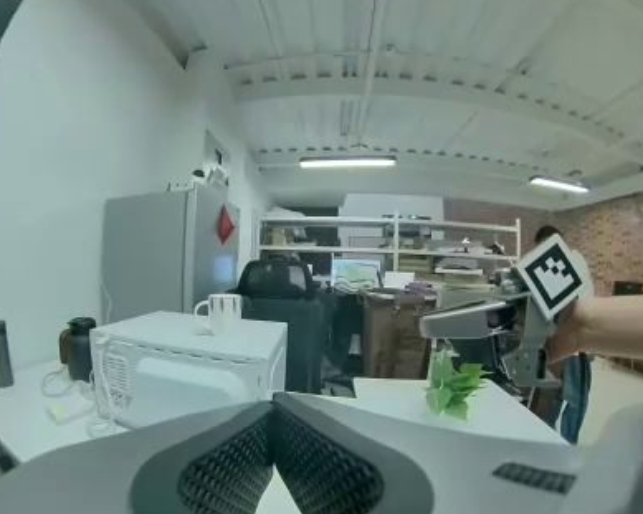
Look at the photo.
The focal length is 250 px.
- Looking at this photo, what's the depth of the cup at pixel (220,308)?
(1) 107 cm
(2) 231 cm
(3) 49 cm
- 3
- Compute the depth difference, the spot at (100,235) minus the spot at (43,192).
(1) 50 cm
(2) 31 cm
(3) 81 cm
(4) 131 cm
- 2
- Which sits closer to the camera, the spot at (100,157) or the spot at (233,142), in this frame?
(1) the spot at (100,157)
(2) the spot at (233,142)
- 1
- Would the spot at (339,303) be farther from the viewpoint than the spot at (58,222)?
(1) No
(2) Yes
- 2
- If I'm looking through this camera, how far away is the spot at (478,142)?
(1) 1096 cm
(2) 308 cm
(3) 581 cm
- 2
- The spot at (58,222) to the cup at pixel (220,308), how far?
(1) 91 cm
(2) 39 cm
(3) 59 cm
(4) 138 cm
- 1
